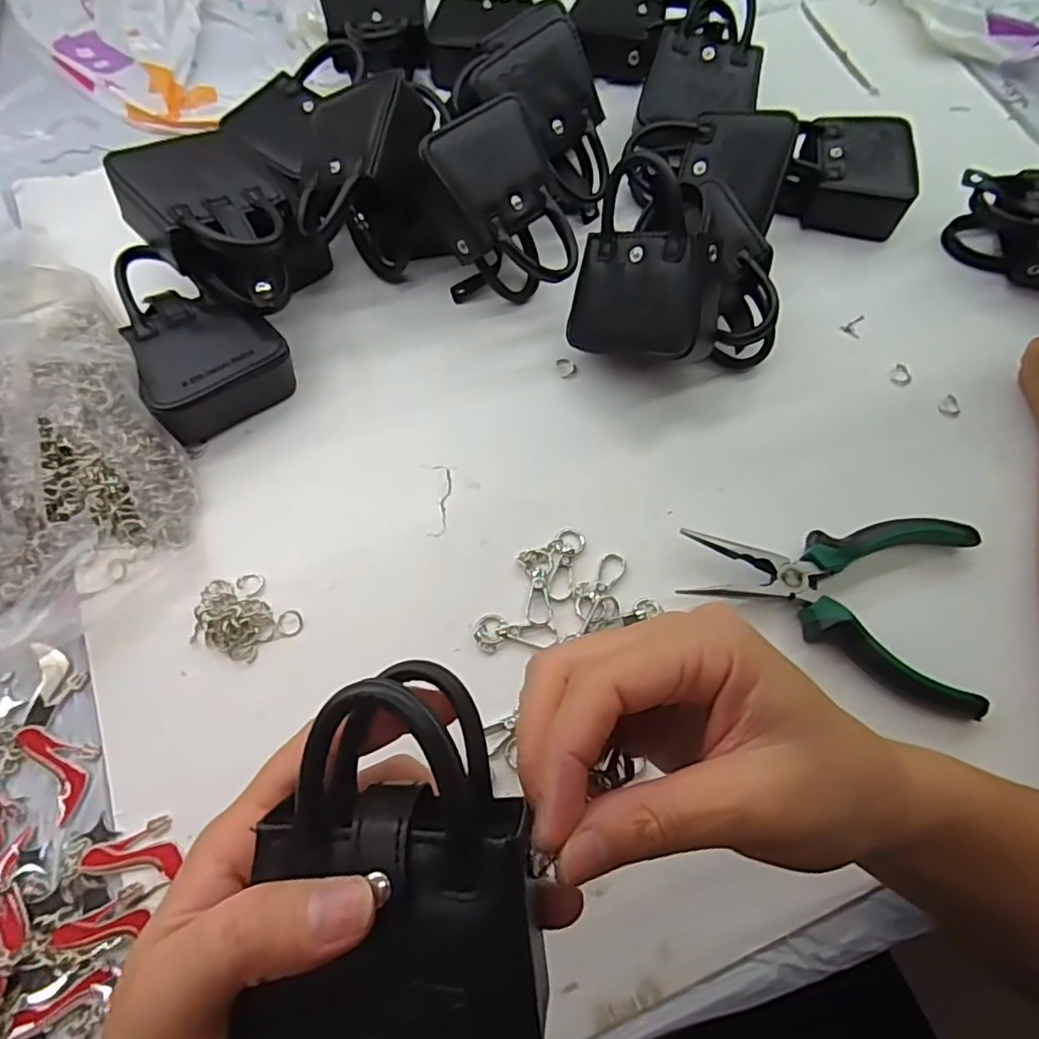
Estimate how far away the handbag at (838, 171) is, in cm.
42.9
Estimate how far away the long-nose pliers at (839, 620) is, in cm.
32.9
